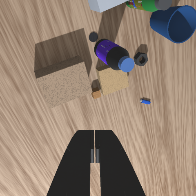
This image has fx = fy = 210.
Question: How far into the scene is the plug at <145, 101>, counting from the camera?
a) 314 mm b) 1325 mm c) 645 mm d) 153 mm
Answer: c)

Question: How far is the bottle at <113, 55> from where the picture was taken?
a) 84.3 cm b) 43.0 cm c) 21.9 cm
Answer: b)

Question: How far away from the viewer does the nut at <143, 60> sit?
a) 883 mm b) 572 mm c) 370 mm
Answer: b)

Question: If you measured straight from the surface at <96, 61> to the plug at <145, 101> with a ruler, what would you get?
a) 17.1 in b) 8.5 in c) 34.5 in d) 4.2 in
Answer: b)

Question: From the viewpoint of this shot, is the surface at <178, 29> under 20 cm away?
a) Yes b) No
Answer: b)

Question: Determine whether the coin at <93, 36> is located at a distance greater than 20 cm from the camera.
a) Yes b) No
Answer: a)

